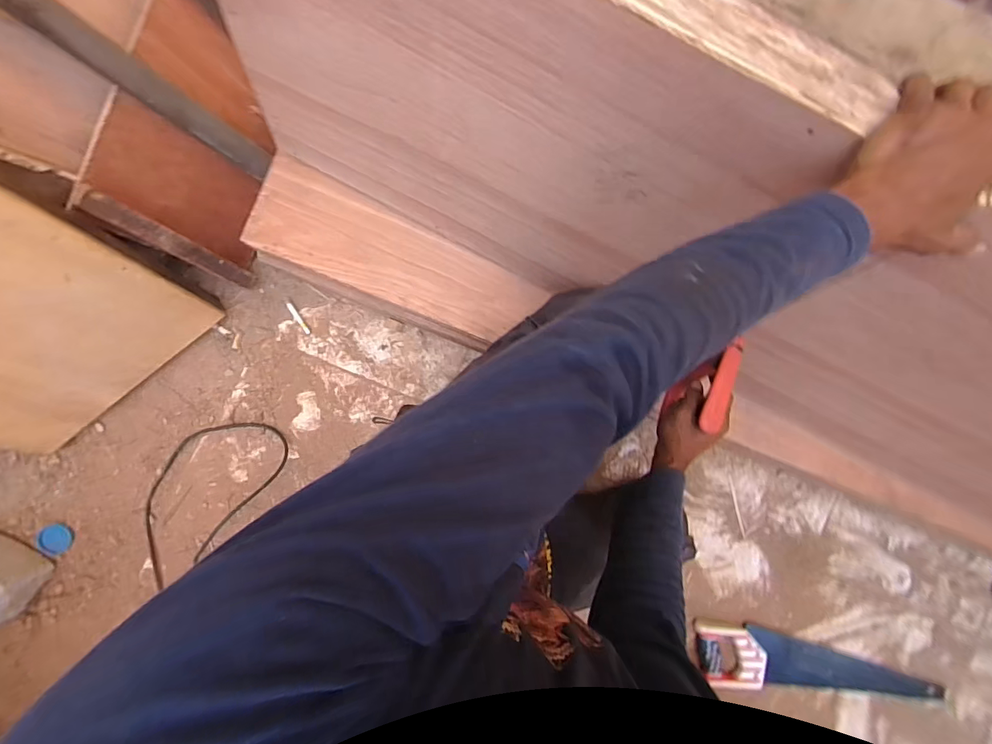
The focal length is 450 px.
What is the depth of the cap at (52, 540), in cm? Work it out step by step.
Endpoints: (35, 539), (74, 539)
Real size ≈ 7.3 cm
Apparent size = 74 - 35 = 39 px
Distance = focal length · real size / apparent size = 450 · 7.3 / 39 = 84.2 cm
